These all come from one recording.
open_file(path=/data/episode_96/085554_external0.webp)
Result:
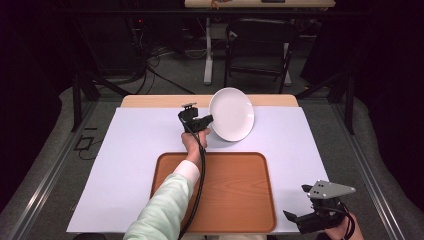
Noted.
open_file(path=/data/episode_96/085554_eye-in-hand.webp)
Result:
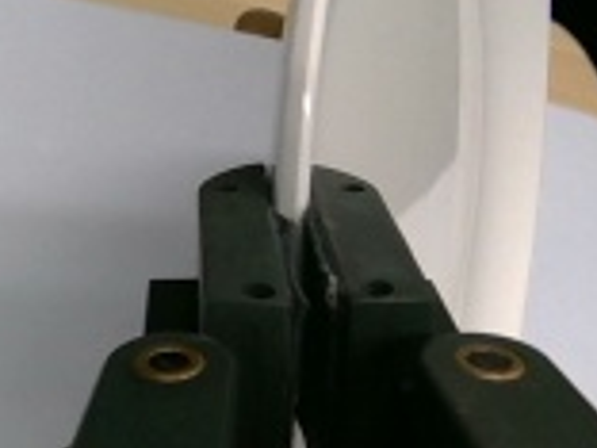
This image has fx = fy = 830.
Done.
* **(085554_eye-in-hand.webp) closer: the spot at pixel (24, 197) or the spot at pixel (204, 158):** The spot at pixel (24, 197)
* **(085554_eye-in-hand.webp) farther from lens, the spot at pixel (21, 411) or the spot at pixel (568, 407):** The spot at pixel (21, 411)
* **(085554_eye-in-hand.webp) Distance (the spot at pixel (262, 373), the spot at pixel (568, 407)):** 2.9 cm
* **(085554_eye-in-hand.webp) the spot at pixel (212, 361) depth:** 7.4 cm
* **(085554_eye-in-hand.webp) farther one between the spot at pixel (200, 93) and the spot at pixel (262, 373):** The spot at pixel (200, 93)
